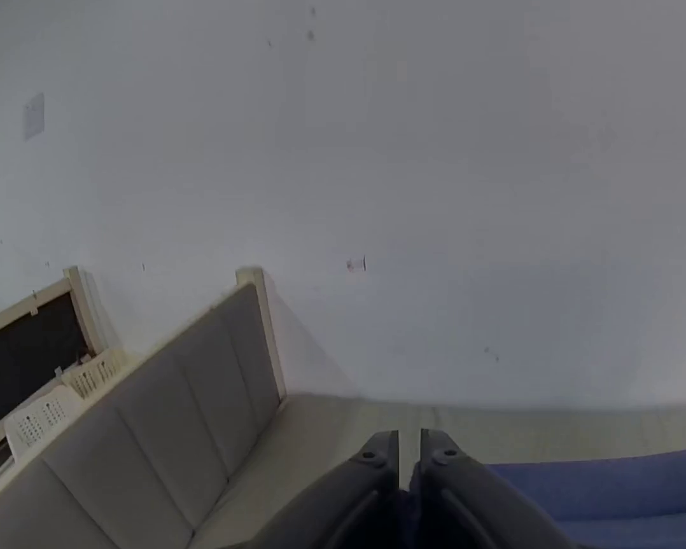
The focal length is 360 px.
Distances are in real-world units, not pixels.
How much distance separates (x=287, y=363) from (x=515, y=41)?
991 mm

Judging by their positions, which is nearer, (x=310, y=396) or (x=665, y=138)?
(x=665, y=138)

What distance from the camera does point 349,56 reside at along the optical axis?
694 millimetres

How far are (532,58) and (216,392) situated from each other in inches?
37.48

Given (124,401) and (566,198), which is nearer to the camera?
(124,401)

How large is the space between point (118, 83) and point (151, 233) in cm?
48.4

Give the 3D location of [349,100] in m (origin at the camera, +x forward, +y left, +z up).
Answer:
(0.729, -0.002, 0.375)

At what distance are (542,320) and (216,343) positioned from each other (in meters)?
0.739

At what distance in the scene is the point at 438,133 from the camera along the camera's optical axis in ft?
2.287

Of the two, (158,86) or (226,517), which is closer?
(226,517)

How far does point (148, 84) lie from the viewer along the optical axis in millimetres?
862

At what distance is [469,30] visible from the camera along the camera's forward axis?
59.7 cm

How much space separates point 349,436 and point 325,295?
14.02 inches

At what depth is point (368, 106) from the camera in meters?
0.721

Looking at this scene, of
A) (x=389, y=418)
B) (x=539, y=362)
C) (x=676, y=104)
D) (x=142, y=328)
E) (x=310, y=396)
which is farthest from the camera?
(x=142, y=328)

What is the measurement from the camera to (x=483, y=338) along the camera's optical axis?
2.691 ft

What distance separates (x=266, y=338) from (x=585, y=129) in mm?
907

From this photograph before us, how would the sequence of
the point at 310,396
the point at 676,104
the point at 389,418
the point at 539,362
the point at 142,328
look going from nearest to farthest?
1. the point at 676,104
2. the point at 539,362
3. the point at 389,418
4. the point at 310,396
5. the point at 142,328

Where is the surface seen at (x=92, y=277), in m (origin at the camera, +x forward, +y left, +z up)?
(1.199, 0.968, -0.004)

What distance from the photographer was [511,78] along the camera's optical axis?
60.7 cm

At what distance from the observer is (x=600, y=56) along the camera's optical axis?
20.47 inches

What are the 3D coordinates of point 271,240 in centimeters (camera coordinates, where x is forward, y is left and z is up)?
(90.3, 18.1, 8.4)

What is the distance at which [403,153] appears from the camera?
73.5 centimetres
